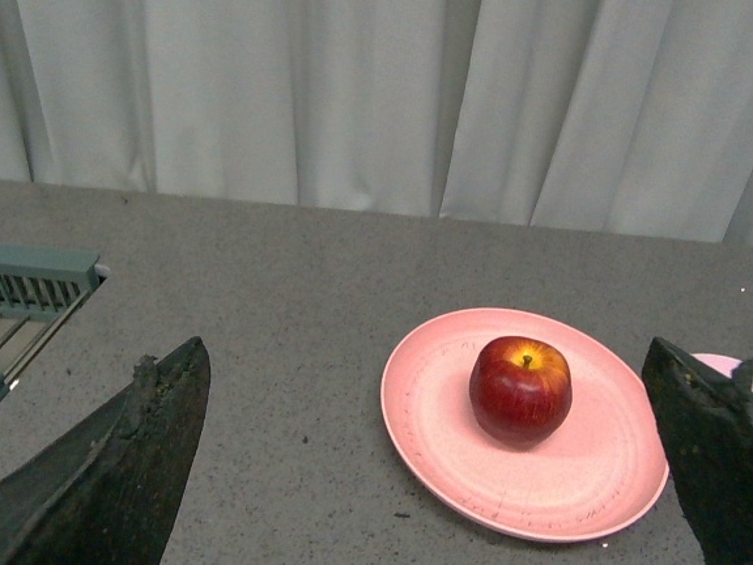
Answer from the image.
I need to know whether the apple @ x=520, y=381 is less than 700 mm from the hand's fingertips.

yes

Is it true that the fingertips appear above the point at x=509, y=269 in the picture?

No.

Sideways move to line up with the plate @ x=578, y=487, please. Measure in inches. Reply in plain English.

With respect to the gripper tips, the lateral displacement of the plate @ x=578, y=487 is 5.6 in to the right.

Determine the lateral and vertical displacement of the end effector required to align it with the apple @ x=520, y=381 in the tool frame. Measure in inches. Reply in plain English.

The sideways and vertical offset from the gripper's axis to the apple @ x=520, y=381 is 3.8 in to the right and 7.7 in down.

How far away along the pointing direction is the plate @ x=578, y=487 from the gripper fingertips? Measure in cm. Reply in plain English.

The fingertips would draw even with the plate @ x=578, y=487 after a forward move of 16.9 cm.

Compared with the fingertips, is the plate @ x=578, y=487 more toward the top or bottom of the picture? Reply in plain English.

The plate @ x=578, y=487 is nearer the bottom of the picture than the fingertips.

